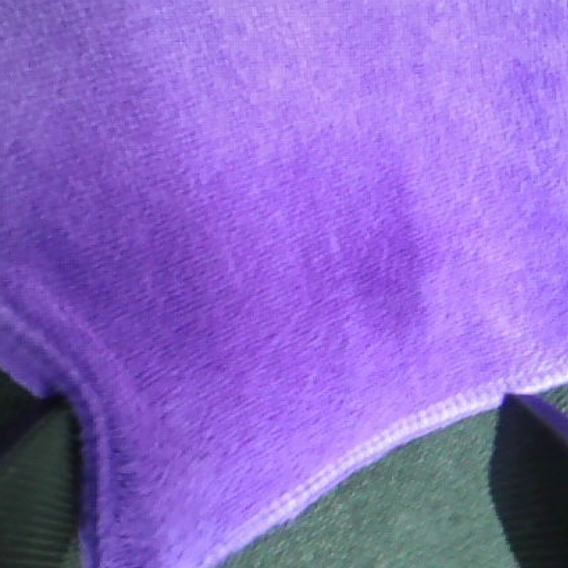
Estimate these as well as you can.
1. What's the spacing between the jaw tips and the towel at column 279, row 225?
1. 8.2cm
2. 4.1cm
2
